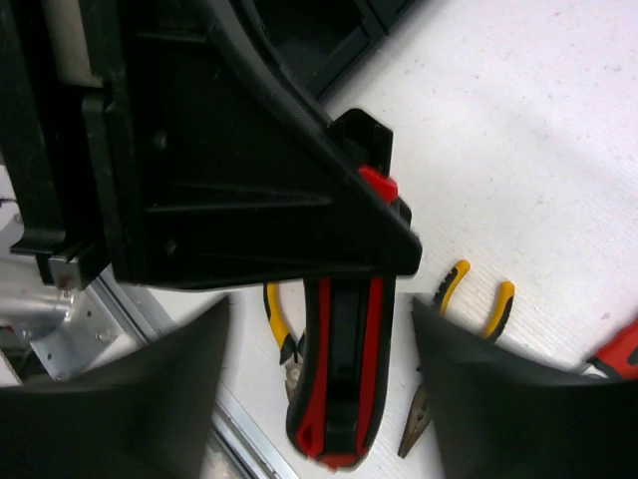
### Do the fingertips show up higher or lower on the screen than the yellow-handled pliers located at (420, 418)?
Higher.

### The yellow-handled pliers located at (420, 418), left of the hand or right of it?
Right.

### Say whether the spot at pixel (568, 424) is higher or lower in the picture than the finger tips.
Lower.

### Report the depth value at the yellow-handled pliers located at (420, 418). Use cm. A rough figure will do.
31 centimetres.

